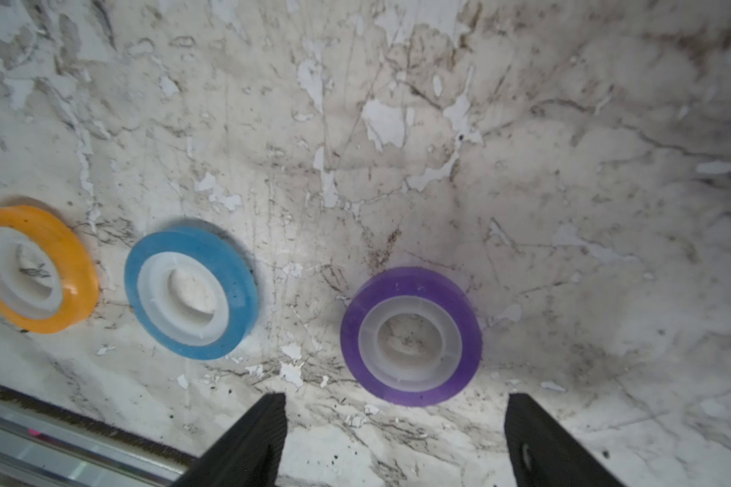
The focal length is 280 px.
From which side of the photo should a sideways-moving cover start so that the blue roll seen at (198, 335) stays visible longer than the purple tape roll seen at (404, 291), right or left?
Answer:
right
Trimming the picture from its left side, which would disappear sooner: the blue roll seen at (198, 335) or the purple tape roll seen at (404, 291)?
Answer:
the blue roll
